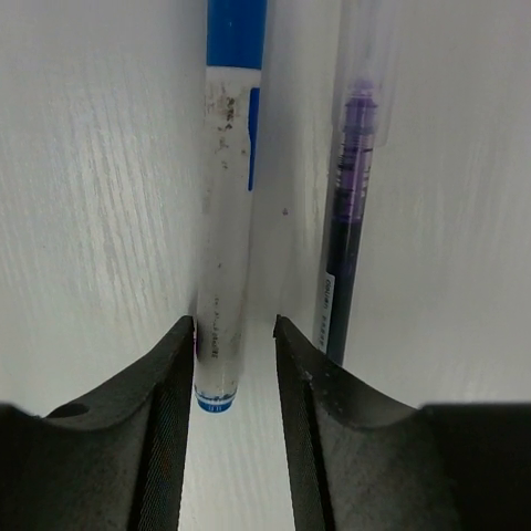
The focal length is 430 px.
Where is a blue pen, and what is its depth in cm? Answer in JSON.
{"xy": [235, 21], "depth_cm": 10.4}
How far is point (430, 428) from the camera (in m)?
0.037
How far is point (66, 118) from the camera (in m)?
0.127
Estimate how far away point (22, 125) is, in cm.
12.7
